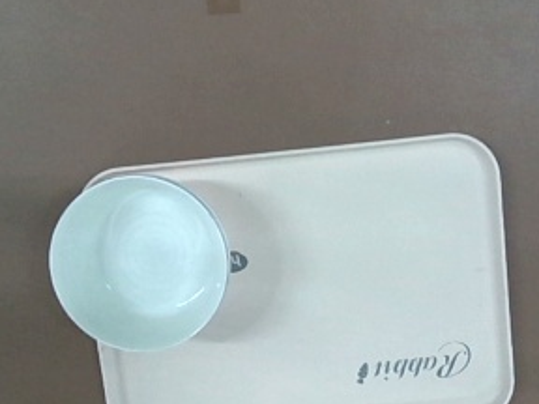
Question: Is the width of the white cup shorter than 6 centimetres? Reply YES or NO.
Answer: NO

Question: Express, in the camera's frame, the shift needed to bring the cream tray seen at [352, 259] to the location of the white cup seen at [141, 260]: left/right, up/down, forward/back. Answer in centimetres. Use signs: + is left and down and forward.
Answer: (15.3, 0.1, -1.4)

